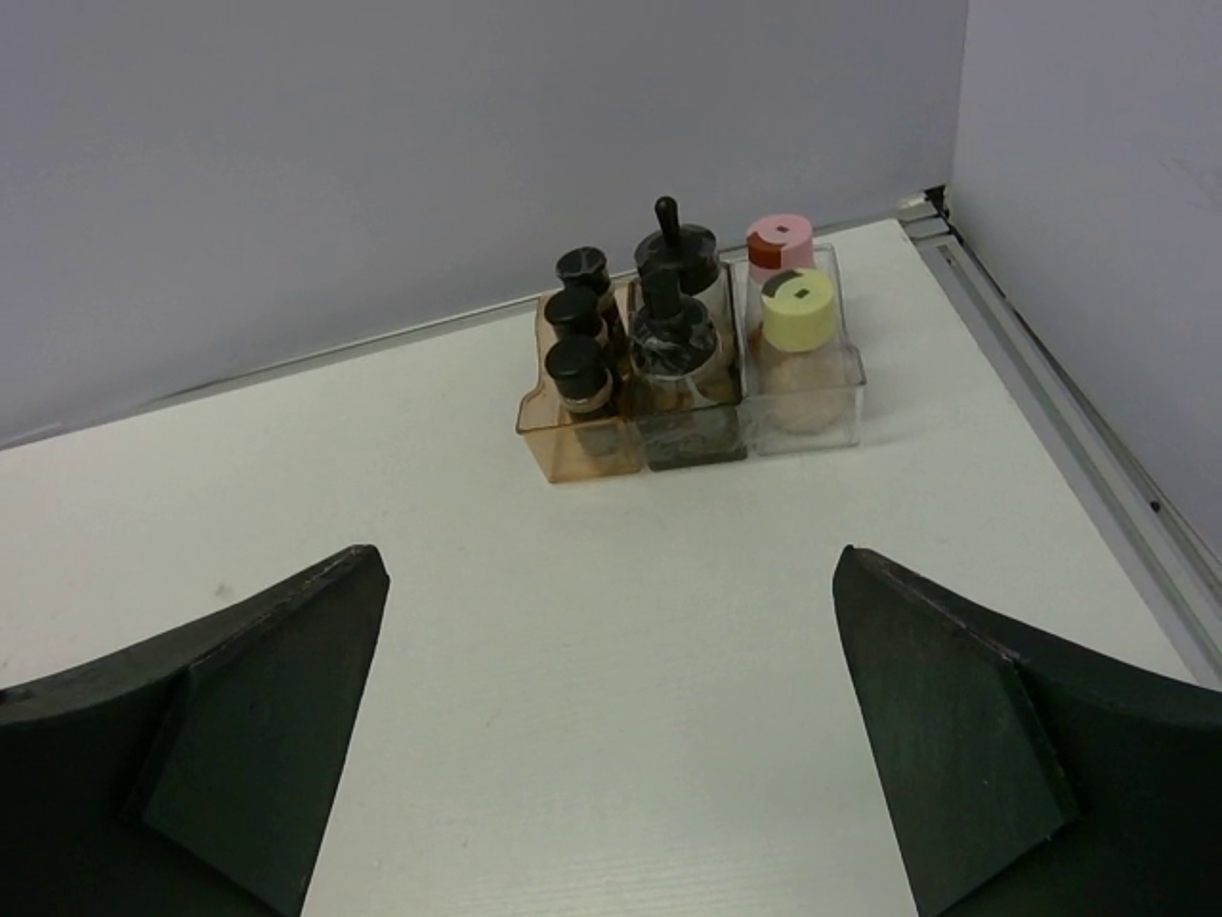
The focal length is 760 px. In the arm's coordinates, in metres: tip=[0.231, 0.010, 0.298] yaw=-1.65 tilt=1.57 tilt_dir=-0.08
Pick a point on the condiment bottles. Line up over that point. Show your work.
Condiment bottles: at (673, 344)
Spot straight below the gripper: (760, 884)
Offset right in the picture ~ -0.010 m
Offset up in the picture ~ 0.286 m
Picture right, in the arm's axes = (cos(yaw), sin(yaw)) = (cos(-1.65), sin(-1.65)) = (-0.079, -0.997)
Picture up, in the arm's axes = (-sin(yaw), cos(yaw)) = (0.997, -0.079)
Move = offset right * picture right + offset up * picture up = -0.010 * (-0.079, -0.997) + 0.286 * (0.997, -0.079) = (0.286, -0.013) m
New position = tip + move = (0.231, 0.010) + (0.286, -0.013) = (0.517, -0.003) m
Distance to move = sqrt(0.286**2 + (-0.013)**2) = 0.286 m
Lined up before the move (within 0.02 m)? 0.286 >= 0.02, so no
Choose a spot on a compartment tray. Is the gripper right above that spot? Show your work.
Compartment tray: at (573, 444)
Spot straight below the gripper: (760, 884)
Offset right in the picture ~ -0.095 m
Offset up in the picture ~ 0.279 m
Picture right, in the arm's axes = (cos(yaw), sin(yaw)) = (cos(-1.65), sin(-1.65)) = (-0.079, -0.997)
Picture up, in the arm's axes = (-sin(yaw), cos(yaw)) = (0.997, -0.079)
Move = offset right * picture right + offset up * picture up = -0.095 * (-0.079, -0.997) + 0.279 * (0.997, -0.079) = (0.286, 0.073) m
New position = tip + move = (0.231, 0.010) + (0.286, 0.073) = (0.517, 0.083) m
Distance to move = sqrt(0.286**2 + 0.073**2) = 0.295 m
Lined up (within 0.02 m)? 0.295 >= 0.02, so no
